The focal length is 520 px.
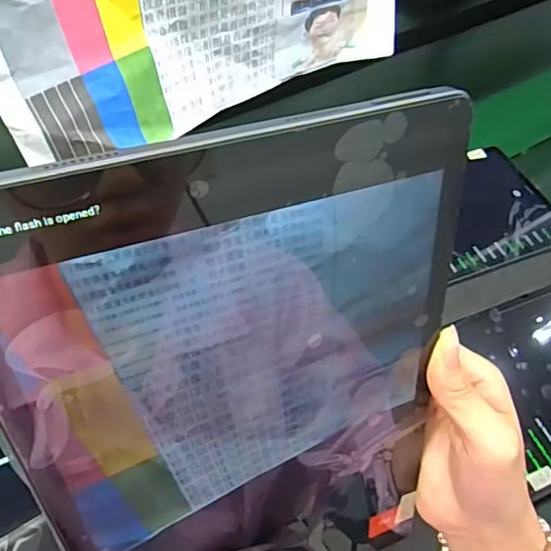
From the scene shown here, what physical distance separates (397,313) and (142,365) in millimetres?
99

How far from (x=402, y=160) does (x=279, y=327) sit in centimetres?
7.0

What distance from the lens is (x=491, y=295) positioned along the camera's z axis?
59.6 cm

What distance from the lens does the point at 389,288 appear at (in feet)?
0.65

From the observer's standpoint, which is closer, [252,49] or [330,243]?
[330,243]

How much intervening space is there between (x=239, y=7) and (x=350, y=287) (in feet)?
0.78

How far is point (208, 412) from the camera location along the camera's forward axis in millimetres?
192

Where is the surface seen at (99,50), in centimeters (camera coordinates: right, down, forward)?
(-10.0, -12.7, 29.7)

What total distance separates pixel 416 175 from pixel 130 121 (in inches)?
8.25

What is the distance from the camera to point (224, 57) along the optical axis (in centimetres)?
36.1

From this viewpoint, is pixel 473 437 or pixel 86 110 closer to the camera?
pixel 473 437

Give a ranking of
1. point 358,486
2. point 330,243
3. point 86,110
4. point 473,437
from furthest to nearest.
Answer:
1. point 358,486
2. point 86,110
3. point 473,437
4. point 330,243

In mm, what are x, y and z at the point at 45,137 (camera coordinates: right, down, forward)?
(-128, -76, 290)

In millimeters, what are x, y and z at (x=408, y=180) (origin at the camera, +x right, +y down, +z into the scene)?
(44, -31, 174)

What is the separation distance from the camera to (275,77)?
1.303ft

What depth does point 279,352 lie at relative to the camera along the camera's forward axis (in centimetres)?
19.1

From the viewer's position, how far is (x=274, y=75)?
396mm

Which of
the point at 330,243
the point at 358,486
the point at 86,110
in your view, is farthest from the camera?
the point at 358,486

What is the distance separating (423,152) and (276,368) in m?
0.09

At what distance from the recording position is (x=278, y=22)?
1.201 ft

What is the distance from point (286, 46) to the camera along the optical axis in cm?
38.6

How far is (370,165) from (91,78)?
0.671 ft

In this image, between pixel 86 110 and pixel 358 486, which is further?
pixel 358 486
